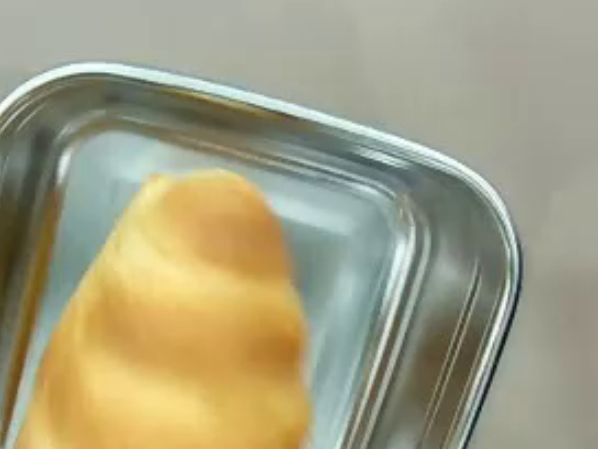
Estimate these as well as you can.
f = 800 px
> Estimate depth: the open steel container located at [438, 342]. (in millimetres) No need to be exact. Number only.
205
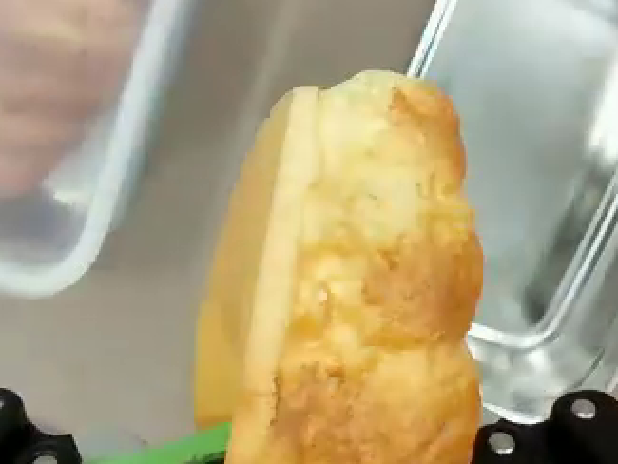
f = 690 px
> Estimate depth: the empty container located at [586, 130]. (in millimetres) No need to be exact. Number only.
278
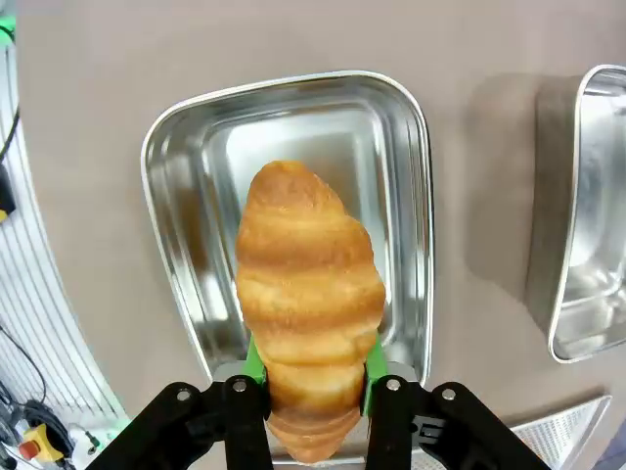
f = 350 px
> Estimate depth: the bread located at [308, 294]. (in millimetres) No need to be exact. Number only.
101
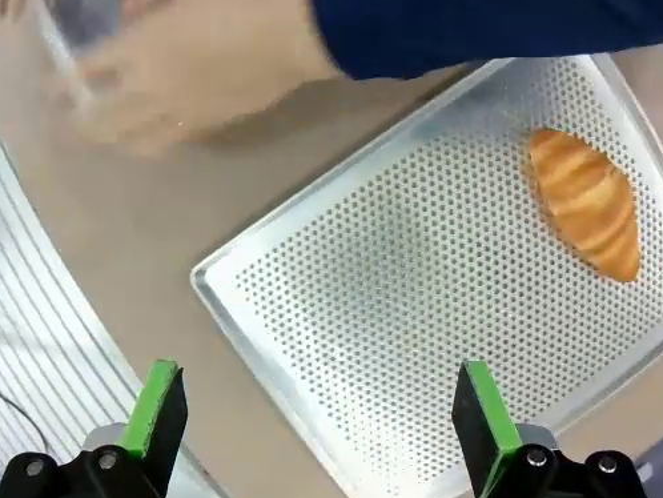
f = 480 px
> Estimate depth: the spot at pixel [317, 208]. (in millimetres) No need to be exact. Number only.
392
